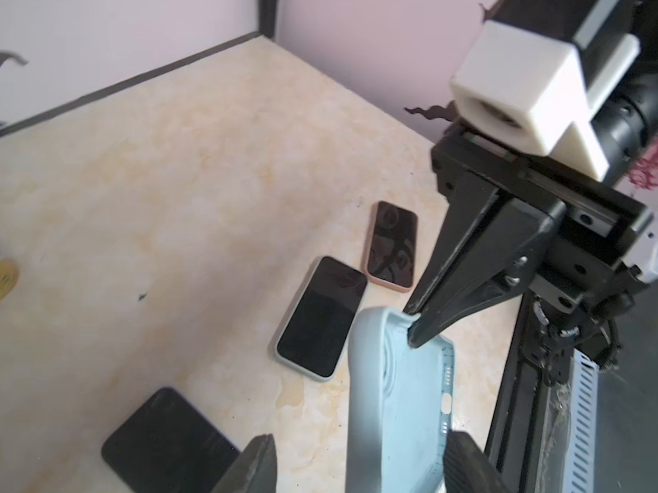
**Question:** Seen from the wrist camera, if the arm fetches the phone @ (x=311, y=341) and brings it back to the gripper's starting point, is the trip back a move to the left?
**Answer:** No

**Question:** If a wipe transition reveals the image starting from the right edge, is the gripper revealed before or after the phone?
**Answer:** Before

